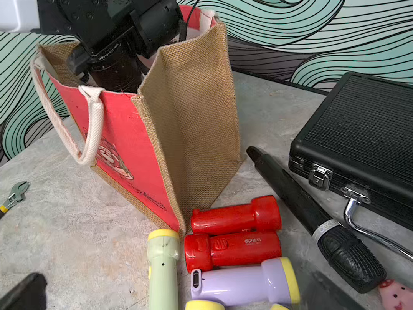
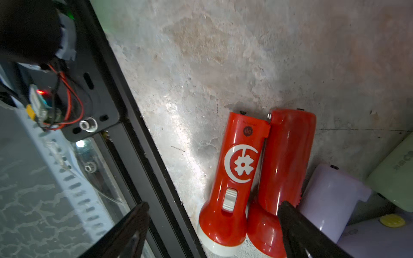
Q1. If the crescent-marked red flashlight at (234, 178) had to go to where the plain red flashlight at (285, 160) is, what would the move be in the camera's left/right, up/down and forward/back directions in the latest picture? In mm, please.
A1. 42 mm to the right, 16 mm up and 6 mm back.

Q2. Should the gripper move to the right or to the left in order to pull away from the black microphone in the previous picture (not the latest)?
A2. Left.

